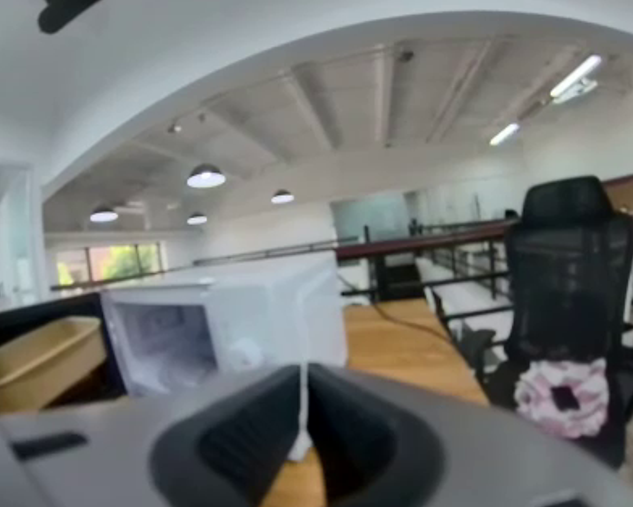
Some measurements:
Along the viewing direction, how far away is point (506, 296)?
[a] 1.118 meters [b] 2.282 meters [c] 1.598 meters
b
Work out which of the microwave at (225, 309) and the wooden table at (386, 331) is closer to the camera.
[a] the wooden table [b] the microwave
b
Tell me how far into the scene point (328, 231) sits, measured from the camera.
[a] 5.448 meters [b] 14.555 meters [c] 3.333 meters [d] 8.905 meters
a
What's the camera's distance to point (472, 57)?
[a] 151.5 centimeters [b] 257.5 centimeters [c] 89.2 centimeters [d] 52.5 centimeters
b
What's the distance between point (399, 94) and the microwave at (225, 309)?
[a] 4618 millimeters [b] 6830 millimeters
a
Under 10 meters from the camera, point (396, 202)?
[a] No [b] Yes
b
